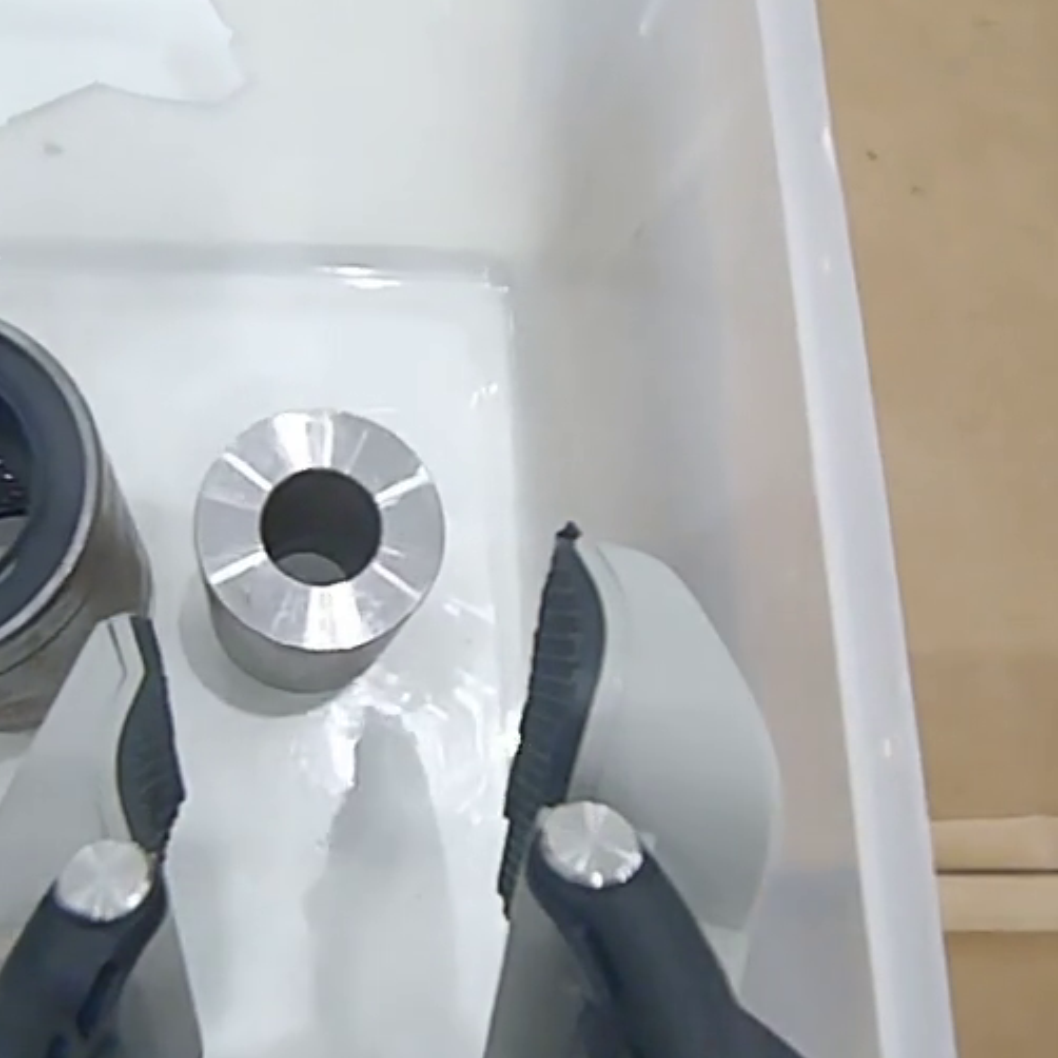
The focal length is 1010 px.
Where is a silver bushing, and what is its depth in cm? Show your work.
Location: (319, 546)
Edges: (221, 453), (400, 631)
Apparent span = √((400 - 221)² + (631 - 453)²) = 252 px
Physical span ≈ 3.9 cm
Distance = focal length × physical span / apparent span = 1010 × 3.9 / 252 = 15.6 cm
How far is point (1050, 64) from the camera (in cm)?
25.1
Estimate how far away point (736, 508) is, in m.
0.134
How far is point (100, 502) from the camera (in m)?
0.132
